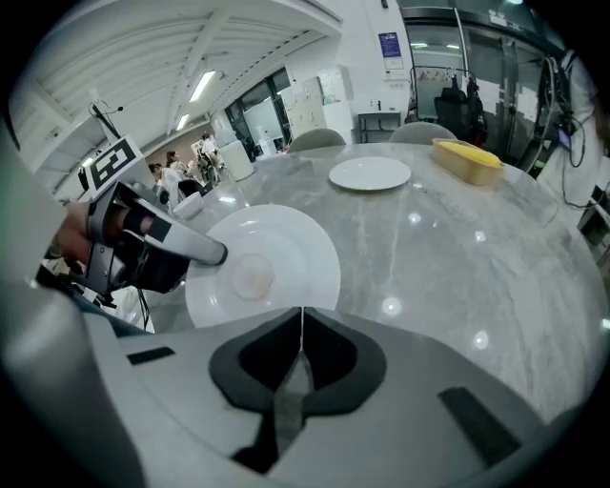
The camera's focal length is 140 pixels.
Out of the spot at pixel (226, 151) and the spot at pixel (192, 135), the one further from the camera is the spot at pixel (192, 135).
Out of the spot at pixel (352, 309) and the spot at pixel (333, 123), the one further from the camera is the spot at pixel (333, 123).
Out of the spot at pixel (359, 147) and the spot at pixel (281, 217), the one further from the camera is the spot at pixel (359, 147).
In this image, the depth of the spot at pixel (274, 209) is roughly 15.0 centimetres.
